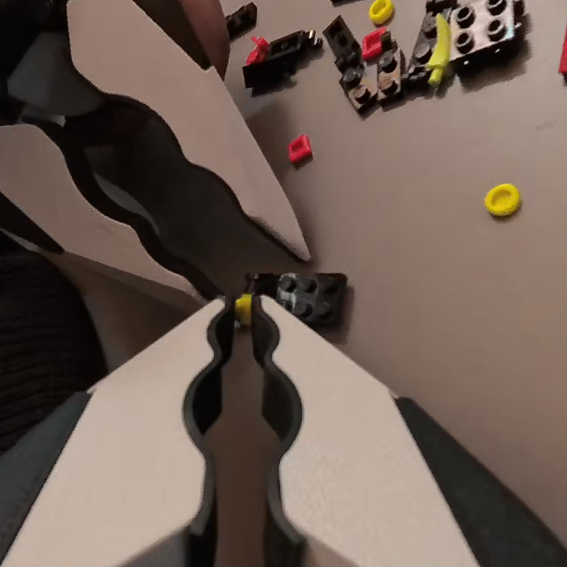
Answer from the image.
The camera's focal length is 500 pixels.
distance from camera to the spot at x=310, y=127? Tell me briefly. The depth is 19 centimeters.
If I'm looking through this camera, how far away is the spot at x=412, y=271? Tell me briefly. The spot at x=412, y=271 sits about 15 centimeters away.
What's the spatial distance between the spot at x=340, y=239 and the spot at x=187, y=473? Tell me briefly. I get 11 centimeters.
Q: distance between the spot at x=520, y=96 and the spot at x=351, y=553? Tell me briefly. Roughly 13 centimeters in a straight line.
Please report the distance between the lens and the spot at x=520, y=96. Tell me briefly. It's roughly 15 centimeters from the lens.
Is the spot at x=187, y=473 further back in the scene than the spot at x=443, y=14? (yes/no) No
